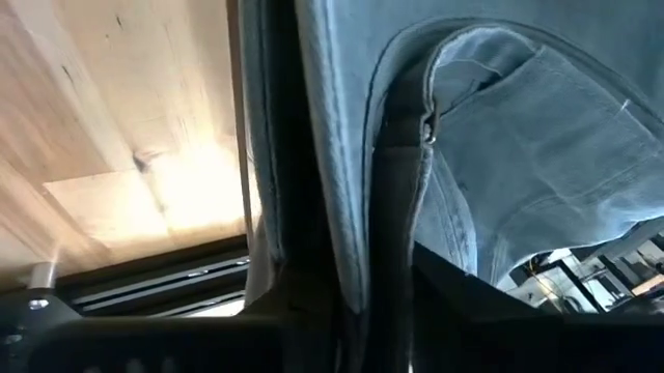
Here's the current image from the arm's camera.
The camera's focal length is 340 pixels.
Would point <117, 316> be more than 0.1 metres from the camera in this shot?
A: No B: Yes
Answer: B: Yes
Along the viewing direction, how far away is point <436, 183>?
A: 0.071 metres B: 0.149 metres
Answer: B: 0.149 metres
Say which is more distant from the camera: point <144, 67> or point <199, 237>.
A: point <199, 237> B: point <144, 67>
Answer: A: point <199, 237>
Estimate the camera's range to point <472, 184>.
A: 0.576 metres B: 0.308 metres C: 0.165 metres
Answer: C: 0.165 metres
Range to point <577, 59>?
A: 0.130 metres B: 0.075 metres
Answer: A: 0.130 metres
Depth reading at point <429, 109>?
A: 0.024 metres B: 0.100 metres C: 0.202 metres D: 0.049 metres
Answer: B: 0.100 metres
